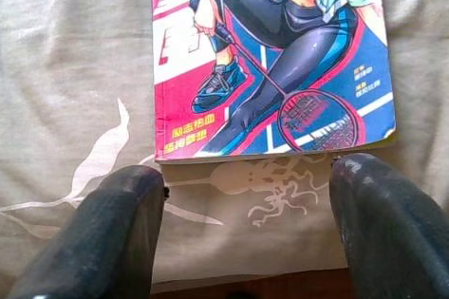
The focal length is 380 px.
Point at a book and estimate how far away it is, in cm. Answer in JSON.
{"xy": [271, 67], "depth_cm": 23.5}
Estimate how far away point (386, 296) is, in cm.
7.1
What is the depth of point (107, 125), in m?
0.251
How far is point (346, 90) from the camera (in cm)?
22.7
